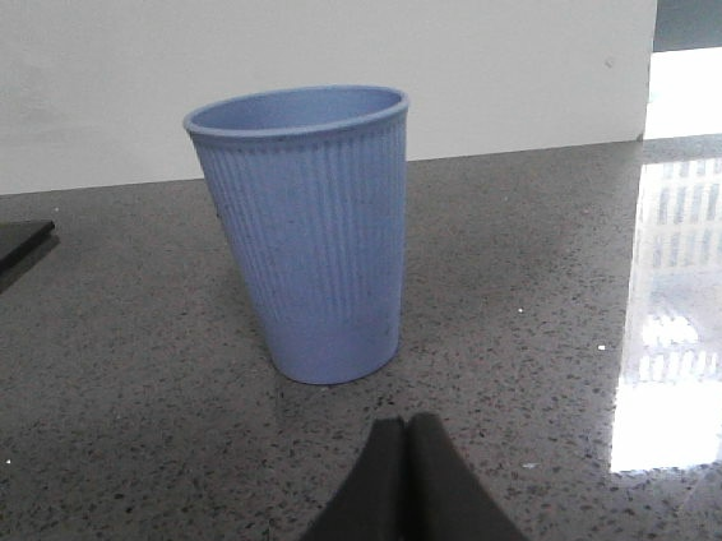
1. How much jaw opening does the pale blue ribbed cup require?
Roughly 68 mm.
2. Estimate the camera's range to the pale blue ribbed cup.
Roughly 218 mm from the viewpoint.
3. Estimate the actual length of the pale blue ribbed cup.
126 mm, roughly.
